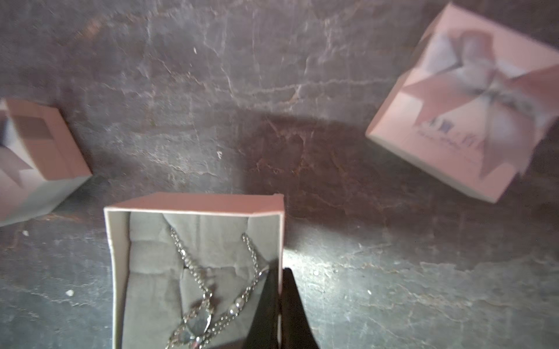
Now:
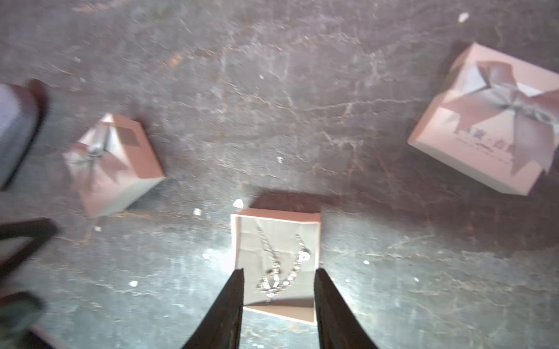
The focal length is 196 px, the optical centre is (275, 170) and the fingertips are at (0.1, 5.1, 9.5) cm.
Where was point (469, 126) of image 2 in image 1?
[435, 116]
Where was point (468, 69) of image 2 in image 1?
[438, 40]
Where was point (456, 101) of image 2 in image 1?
[421, 84]
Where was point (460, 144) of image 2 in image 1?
[423, 139]
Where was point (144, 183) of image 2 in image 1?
[58, 184]
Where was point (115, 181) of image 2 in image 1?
[18, 183]
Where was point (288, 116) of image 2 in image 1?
[228, 101]
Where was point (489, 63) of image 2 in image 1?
[464, 33]
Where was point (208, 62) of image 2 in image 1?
[131, 31]
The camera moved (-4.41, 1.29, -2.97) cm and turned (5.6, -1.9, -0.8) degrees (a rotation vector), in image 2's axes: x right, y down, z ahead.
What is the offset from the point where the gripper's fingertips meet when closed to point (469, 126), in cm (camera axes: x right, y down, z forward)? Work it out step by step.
Same point in image 1: (435, 116)
Lens distortion: small
With the camera's turn undone = (435, 116) rotated by (-5.6, 1.9, 0.8) degrees = (443, 137)
Parallax in x = 443 - 469 = -26 px
Pixels from centre = 443 - 275 = 168 px
Depth = (focal length * move right - pixels from centre * move ahead) / parallax = (196 * (-4.41) - 168 * (-2.97)) / (-26) = (-864.36 - (-498.96)) / (-26) = -365.4 / (-26) = 14.1 cm
Right of the camera: about 14.0 cm
Down from the camera: about -3.0 cm
Offset = (right, down, depth) - fingertips = (14.0, -3.0, 14.1) - (0.1, 5.1, 9.5) = (13.9, -8.1, 4.6) cm
If I closed now, would that point be between the fingertips? no
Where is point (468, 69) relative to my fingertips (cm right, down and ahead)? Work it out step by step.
Same point in image 1: (438, 40)
Lens distortion: small
With the camera's turn undone = (438, 40) rotated by (-5.6, 1.9, 0.8) degrees = (441, 65)
Parallax in x = 441 - 468 = -27 px
Pixels from centre = 441 - 275 = 166 px
Depth = (focal length * move right - pixels from centre * move ahead) / parallax = (196 * (-4.41) - 166 * (-2.97)) / (-27) = (-864.36 - (-493.02)) / (-27) = -371.34 / (-27) = 13.8 cm
Right of the camera: about 13.6 cm
Down from the camera: about -6.6 cm
Offset = (right, down, depth) - fingertips = (13.6, -6.6, 13.8) - (0.1, 5.1, 9.5) = (13.5, -11.7, 4.3) cm
If I closed now, would that point be between the fingertips? no
